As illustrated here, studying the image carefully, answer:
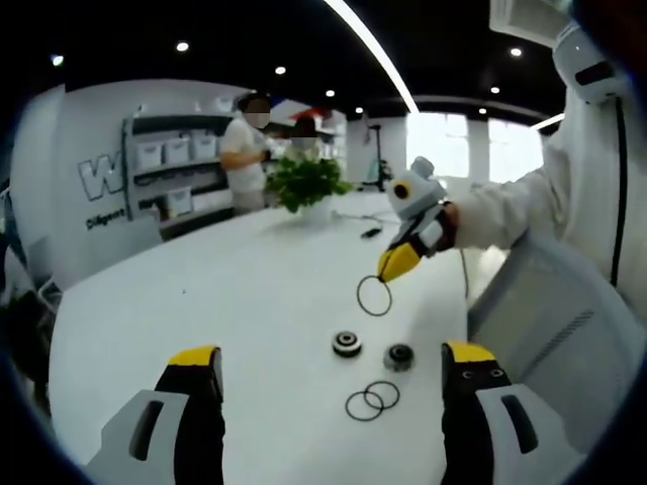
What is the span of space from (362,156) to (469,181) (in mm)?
2797

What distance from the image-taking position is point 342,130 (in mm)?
4458

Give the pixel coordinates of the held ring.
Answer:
(375, 296)

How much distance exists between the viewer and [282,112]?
3.33 metres

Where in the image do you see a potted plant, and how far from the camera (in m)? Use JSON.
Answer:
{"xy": [306, 184], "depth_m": 0.843}

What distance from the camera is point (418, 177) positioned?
270 mm

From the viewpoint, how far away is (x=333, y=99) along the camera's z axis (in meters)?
4.13

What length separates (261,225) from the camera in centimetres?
99.7

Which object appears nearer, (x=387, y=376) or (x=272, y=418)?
(x=272, y=418)

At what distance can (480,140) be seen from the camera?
3.77m

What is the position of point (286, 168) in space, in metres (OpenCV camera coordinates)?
(-0.179, -0.346, 0.883)

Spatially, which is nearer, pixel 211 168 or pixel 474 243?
pixel 474 243

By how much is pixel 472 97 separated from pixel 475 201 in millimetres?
4748

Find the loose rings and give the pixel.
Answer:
(373,398)

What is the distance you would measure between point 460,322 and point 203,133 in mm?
3054

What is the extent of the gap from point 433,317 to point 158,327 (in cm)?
52.4

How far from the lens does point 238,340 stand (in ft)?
1.00

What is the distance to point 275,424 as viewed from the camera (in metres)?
0.17

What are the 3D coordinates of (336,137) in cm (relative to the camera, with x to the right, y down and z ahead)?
(18.4, -241.6, 430.6)

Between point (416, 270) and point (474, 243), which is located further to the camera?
point (416, 270)
